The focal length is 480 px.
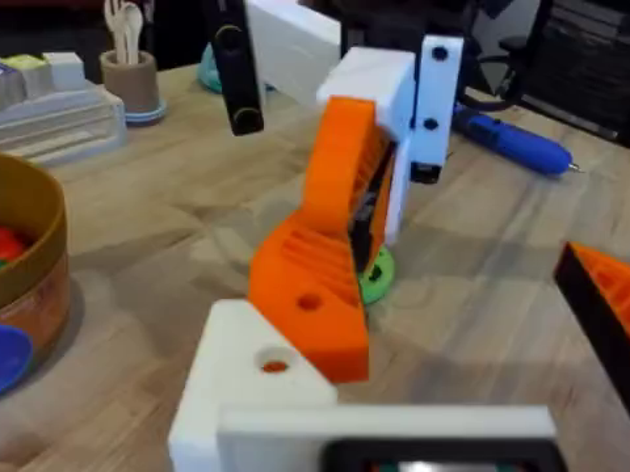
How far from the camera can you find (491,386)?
355mm

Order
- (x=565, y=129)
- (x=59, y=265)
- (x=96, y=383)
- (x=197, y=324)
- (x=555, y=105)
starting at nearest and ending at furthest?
1. (x=59, y=265)
2. (x=96, y=383)
3. (x=197, y=324)
4. (x=565, y=129)
5. (x=555, y=105)

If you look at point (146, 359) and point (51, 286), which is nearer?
point (51, 286)

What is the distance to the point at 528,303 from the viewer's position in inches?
17.31

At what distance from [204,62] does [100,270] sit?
39.6 cm

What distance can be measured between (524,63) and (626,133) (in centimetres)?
42.7

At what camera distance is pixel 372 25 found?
0.229 m

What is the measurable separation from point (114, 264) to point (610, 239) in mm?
547

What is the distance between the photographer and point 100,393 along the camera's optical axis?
0.983 feet

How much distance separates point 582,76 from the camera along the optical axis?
161.9 centimetres

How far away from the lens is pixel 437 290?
433 mm

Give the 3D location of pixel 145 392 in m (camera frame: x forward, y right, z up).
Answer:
(0.305, -0.107, -0.099)

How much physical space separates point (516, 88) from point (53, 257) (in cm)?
183.6

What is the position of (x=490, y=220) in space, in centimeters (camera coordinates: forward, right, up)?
(54.8, 20.4, 1.8)

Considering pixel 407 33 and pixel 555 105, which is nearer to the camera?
pixel 407 33

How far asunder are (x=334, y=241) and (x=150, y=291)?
243 mm

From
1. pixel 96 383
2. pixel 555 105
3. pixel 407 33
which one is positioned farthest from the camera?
pixel 555 105

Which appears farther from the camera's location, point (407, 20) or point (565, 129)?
point (565, 129)

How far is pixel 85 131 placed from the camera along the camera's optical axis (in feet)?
1.664

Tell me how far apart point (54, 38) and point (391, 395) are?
2.868 meters

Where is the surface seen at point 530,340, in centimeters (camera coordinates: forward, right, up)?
(40.2, 18.5, -8.9)

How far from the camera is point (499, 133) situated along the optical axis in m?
0.685

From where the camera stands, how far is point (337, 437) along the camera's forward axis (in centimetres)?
11.7
